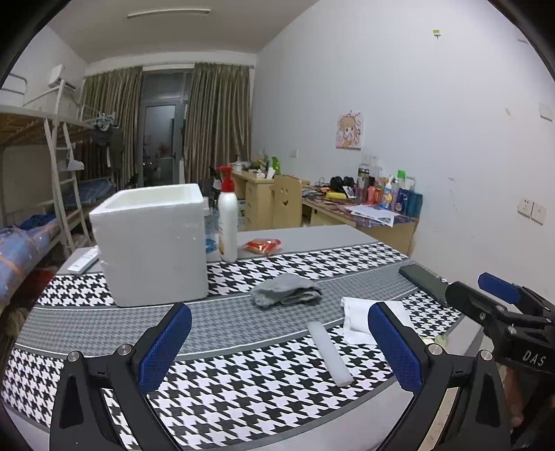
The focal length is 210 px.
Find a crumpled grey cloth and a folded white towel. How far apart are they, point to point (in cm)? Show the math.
Crumpled grey cloth: pixel (285, 290), depth ≈ 32.0 cm
Folded white towel: pixel (359, 319), depth ≈ 28.5 cm
Gap across the image ≈ 11.6 cm
Depth gap = 32.0 - 28.5 = 3.5 cm
Distance = √(gap across the image² + depth gap²) = √(11.6² + 3.5²) = 12.1 cm
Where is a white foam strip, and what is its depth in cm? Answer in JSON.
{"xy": [330, 352], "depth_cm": 23.6}
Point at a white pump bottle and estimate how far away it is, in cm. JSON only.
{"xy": [228, 222], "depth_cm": 41.7}
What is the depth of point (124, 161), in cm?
277.1
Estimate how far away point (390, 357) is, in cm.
7.9
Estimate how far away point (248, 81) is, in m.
3.16
